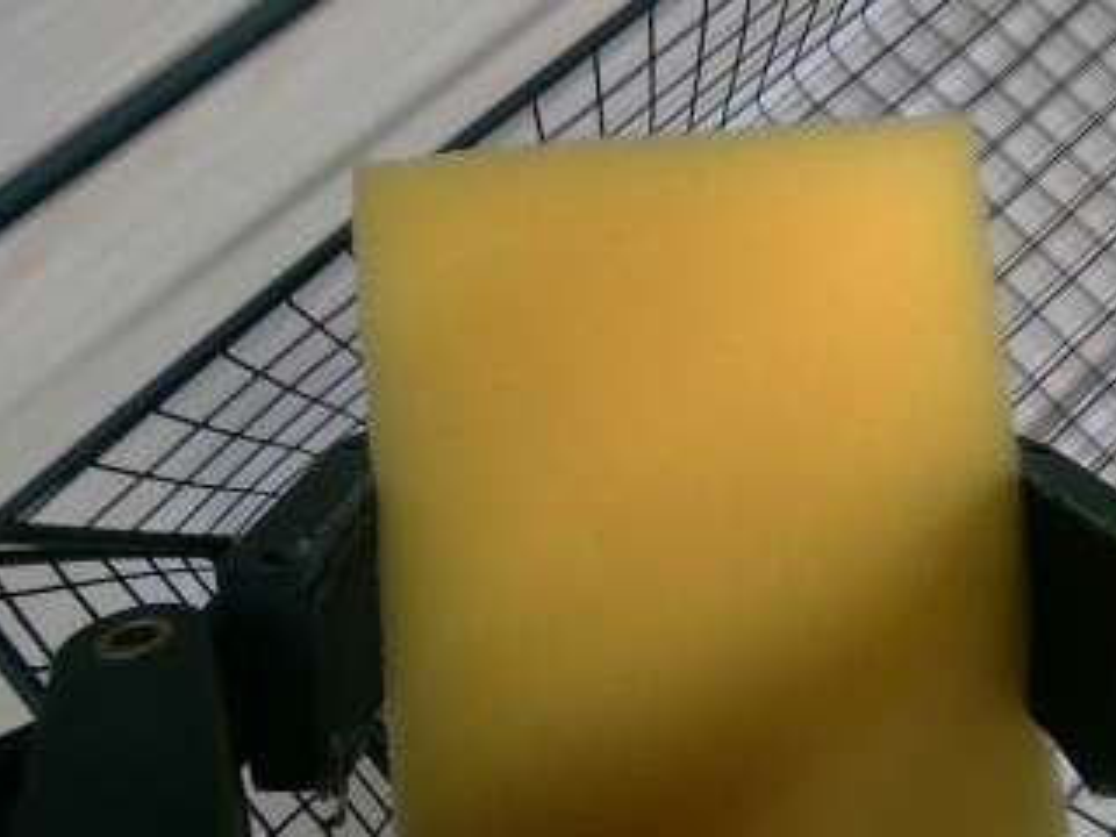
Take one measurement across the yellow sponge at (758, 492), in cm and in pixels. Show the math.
True span ≈ 6.3 cm
Endpoints: (383, 520), (1016, 474)
Span in the image = √((1016 - 383)² + (520 - 474)²) = 635 px
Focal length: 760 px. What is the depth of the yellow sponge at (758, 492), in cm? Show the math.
Depth = focal length · true span / span in the image = 760 · 6.3 / 635 = 7.5 cm
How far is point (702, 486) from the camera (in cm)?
7.2
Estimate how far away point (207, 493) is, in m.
0.18
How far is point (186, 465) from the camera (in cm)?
18.7
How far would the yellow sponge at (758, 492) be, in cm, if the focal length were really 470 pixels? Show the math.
Depth = focal length · true span / span in the image = 470 · 6.3 / 635 = 4.7 cm
